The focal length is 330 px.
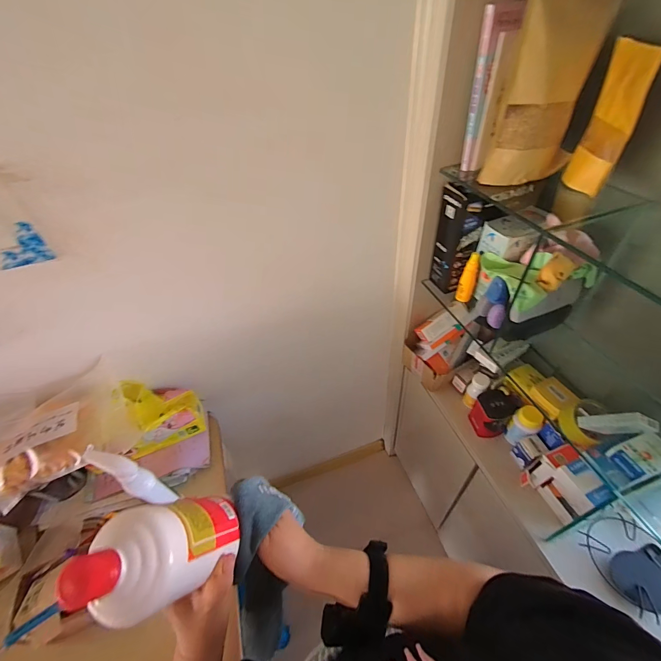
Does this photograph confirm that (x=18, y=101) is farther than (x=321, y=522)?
No

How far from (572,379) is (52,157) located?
1.062 m

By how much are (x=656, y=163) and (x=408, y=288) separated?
480mm

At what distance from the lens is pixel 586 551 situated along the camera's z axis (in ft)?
2.042

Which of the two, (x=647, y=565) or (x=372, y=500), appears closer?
(x=647, y=565)

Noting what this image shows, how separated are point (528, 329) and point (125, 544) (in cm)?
77.4

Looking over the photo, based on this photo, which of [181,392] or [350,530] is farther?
[350,530]

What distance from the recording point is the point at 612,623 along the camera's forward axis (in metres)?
0.222

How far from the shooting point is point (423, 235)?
735mm

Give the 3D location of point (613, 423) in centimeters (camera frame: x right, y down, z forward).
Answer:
(52.3, 17.2, 60.5)

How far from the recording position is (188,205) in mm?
748

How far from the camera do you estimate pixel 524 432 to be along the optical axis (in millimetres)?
734

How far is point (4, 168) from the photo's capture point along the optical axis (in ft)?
1.586

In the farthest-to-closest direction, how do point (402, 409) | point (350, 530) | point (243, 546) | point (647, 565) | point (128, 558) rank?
1. point (350, 530)
2. point (402, 409)
3. point (647, 565)
4. point (243, 546)
5. point (128, 558)

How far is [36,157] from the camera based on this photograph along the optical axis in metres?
0.488

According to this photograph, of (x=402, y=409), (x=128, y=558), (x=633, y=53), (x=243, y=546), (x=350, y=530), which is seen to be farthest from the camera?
(x=350, y=530)

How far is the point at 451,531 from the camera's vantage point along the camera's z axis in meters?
1.059

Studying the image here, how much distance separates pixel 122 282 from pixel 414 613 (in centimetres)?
75.0

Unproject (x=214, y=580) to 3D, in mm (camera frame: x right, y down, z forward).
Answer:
(-106, 229, 300)

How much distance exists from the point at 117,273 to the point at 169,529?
1.943 ft

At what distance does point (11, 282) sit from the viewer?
59.3cm

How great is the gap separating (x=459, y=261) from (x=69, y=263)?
77.8 cm

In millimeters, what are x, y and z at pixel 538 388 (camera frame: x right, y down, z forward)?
(472, 132, 744)
